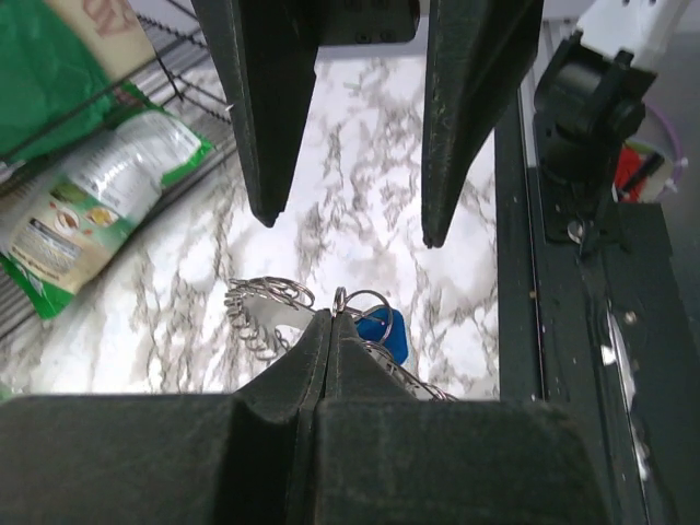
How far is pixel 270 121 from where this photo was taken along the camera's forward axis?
0.132 metres

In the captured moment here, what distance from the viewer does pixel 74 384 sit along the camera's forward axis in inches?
17.15

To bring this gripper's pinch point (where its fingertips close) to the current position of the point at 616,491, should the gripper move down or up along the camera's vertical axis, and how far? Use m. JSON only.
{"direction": "down", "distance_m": 0.147}

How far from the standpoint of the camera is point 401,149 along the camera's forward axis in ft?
1.795

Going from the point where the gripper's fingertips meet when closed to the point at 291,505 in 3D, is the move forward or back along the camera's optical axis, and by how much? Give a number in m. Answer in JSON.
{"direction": "back", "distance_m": 0.090}

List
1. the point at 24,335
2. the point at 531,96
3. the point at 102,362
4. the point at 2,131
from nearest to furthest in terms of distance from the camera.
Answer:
the point at 2,131 < the point at 102,362 < the point at 24,335 < the point at 531,96

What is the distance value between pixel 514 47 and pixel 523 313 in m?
0.323

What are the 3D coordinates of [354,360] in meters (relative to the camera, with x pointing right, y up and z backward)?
(0.000, -0.021, -0.099)

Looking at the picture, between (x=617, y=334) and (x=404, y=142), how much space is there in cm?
32.9

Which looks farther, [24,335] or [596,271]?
[24,335]

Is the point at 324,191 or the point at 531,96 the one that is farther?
the point at 531,96

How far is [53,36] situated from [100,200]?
157mm

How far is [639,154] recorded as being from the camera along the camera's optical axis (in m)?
0.501

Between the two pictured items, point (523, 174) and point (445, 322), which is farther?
point (523, 174)

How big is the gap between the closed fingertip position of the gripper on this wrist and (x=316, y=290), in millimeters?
305

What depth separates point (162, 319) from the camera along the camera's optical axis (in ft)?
1.515

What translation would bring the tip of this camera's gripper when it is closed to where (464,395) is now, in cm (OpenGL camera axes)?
(10.3, -9.2, -22.1)

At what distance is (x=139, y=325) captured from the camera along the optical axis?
46.3 cm

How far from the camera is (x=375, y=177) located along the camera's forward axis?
1.728 ft

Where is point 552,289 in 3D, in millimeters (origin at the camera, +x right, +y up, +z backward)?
(193, -21, -411)

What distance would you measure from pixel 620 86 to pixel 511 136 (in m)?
0.186

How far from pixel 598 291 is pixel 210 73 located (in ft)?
2.182

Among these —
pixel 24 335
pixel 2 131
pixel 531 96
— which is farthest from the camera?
pixel 531 96

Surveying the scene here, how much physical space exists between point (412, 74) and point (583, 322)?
428mm

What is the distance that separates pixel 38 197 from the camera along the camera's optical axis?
0.445 metres

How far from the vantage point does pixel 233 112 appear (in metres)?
0.125

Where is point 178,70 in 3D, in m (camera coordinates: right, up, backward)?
(-0.303, 0.343, -0.739)
